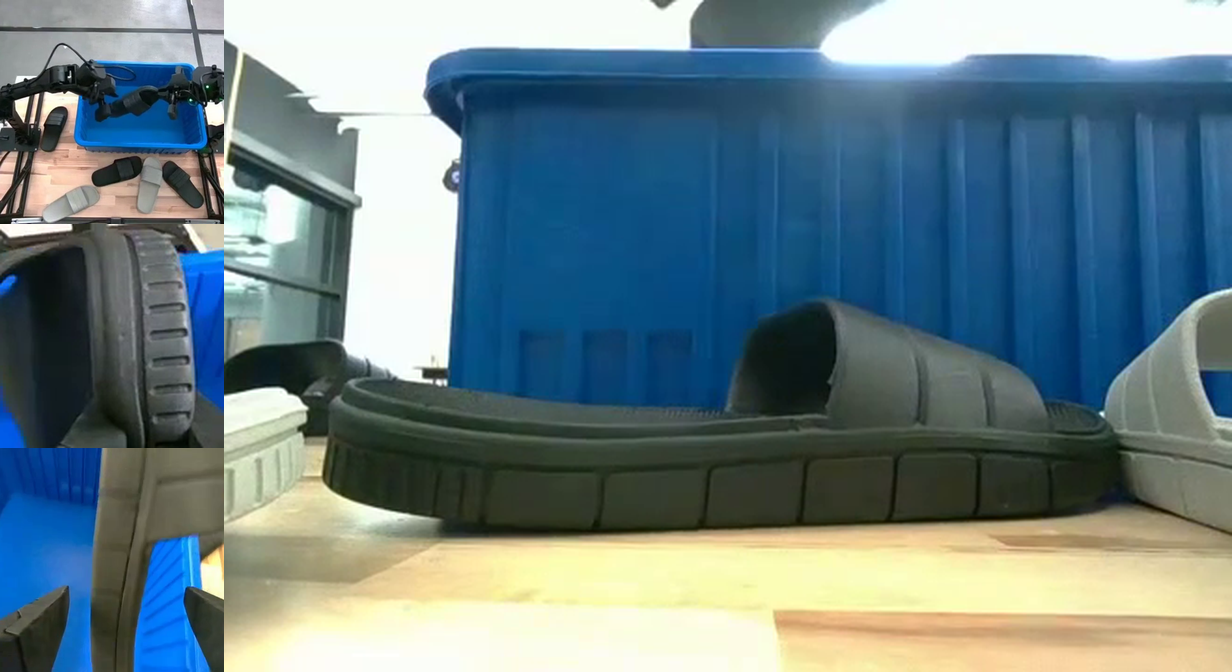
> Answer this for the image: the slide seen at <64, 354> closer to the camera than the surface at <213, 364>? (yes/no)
Yes.
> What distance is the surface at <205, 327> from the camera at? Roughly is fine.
55 centimeters.
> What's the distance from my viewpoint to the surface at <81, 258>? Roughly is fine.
10 centimeters.
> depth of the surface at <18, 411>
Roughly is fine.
16 centimeters.
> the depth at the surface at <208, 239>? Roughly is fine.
235 centimeters.
